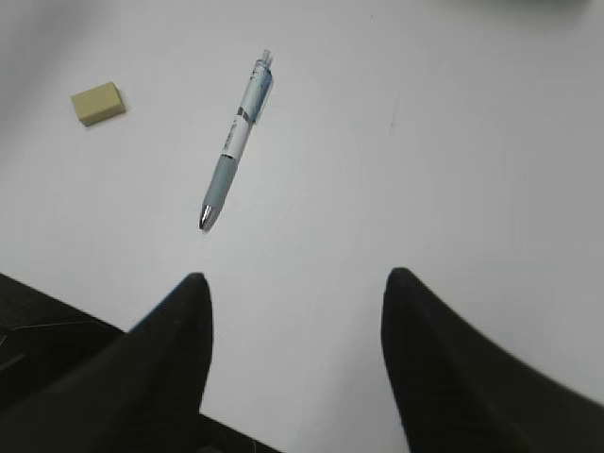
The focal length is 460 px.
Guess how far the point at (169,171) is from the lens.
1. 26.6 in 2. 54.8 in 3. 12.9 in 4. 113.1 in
3
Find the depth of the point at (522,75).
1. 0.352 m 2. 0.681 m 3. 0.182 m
1
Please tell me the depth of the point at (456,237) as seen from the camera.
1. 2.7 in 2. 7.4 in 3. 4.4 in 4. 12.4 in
4
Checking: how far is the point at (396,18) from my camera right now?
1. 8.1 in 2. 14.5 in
2
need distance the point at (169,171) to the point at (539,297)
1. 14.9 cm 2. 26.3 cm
2
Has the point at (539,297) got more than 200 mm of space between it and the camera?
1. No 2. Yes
2
